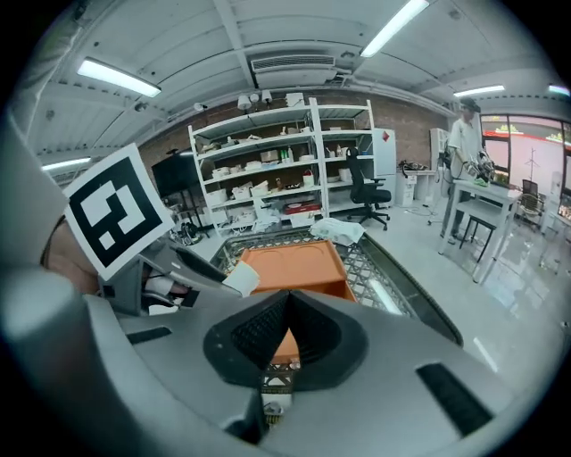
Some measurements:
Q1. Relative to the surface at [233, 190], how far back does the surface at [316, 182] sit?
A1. about 0.48 metres

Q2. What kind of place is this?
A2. It looks like an indoor workshop or lab with a shiny pale floor and white shelving.

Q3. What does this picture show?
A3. It shows a wide-angle view from a gripper facing an orange container on a table, in a bright room with shelves, a chair and a person in the background.

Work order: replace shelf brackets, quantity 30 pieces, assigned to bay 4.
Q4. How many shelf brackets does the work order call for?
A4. 30 pieces

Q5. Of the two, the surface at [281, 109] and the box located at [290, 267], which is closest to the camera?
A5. the box located at [290, 267]

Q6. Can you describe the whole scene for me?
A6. A gripper with dark fingers reaches towards an orange container on a table with a patterned top. Behind it are white shelves filled with assorted items and a black office chair. On the right, a person stands by a white table near large windows.

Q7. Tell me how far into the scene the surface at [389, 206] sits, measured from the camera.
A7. about 2.35 metres

